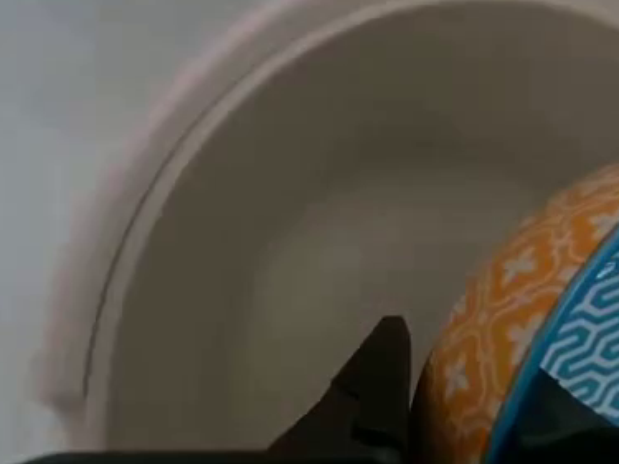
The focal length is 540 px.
What is the depth value of the orange outer wall near (509, 307) (metres)? No need to be exact. Write n/a for anything that's not in the picture. Answer: 0.07 m.
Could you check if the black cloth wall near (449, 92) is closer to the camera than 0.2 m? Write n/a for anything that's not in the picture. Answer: n/a
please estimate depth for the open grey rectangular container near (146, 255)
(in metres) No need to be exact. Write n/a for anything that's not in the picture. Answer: n/a
